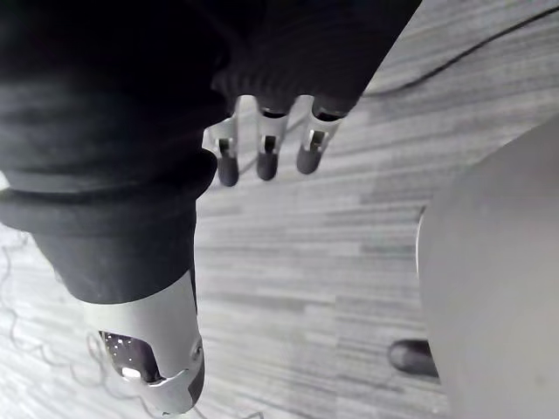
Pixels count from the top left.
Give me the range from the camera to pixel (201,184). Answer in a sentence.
The camera is 0.066 m from pixel (201,184).

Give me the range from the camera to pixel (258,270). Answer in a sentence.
The camera is 0.792 m from pixel (258,270).

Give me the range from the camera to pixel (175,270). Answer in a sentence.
The camera is 0.068 m from pixel (175,270).

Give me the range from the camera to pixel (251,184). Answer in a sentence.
The camera is 0.803 m from pixel (251,184).

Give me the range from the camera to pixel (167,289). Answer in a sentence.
The camera is 0.067 m from pixel (167,289).

